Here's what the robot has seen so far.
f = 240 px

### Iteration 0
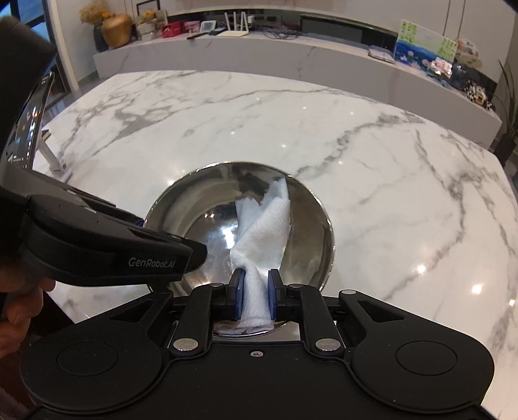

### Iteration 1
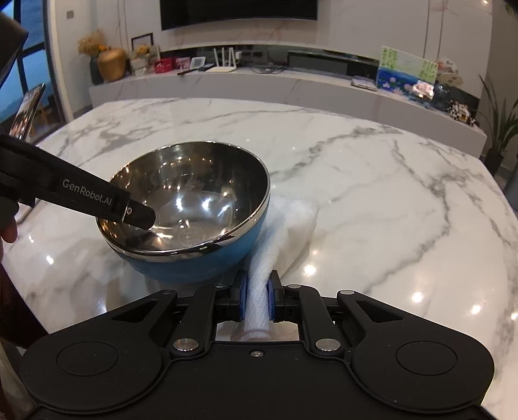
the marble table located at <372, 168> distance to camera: 0.312 m.
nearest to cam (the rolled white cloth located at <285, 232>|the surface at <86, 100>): The rolled white cloth located at <285, 232>.
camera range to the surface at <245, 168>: 0.185 m.
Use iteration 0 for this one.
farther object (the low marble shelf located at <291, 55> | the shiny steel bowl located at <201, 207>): The low marble shelf.
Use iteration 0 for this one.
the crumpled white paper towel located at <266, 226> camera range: 0.144 m.
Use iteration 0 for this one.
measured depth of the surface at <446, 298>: 0.184 m.
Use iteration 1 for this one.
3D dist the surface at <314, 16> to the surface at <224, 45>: 0.688 m.
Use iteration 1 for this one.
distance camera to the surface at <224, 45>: 1.410 m.
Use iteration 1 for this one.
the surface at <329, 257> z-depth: 0.203 m.
